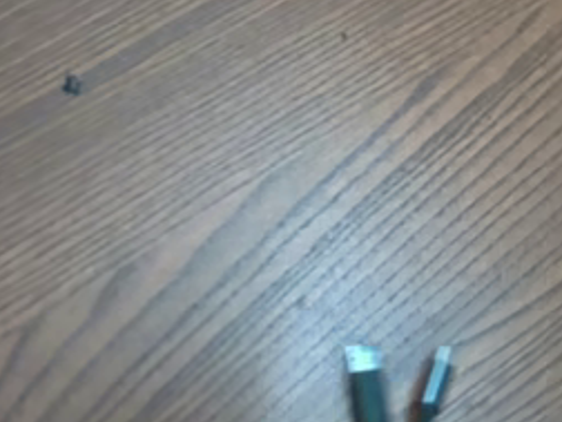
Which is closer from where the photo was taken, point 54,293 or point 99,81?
point 54,293

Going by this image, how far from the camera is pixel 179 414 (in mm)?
336

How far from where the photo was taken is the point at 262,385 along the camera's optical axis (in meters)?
0.340

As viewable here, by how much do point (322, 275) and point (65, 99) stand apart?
15.0 centimetres

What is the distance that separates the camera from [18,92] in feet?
1.241

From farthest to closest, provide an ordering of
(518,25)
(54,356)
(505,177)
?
(518,25), (505,177), (54,356)

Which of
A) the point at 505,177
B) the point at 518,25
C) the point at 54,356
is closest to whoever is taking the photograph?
the point at 54,356

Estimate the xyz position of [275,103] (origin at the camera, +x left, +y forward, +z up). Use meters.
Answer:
(0.001, 0.379, 0.053)

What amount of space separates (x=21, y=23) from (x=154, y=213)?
115mm

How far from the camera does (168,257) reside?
356mm

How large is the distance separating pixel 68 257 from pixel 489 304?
0.664 ft

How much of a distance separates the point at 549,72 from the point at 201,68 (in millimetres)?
184

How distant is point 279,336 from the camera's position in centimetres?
34.6

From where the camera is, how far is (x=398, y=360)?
34.3 cm

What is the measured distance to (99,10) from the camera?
39.1 centimetres

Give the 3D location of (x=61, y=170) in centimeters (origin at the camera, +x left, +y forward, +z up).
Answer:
(10.1, 36.8, 1.8)

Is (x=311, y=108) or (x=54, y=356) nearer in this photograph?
(x=54, y=356)

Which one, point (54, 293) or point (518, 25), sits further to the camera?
point (518, 25)

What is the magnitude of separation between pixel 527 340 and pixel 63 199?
234 millimetres

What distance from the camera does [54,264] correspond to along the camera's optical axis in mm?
355

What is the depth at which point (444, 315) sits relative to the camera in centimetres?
34.9

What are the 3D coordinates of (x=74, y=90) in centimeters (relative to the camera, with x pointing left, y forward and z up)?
(9.7, 37.8, 5.7)

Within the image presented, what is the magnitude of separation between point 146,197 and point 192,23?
0.094 m
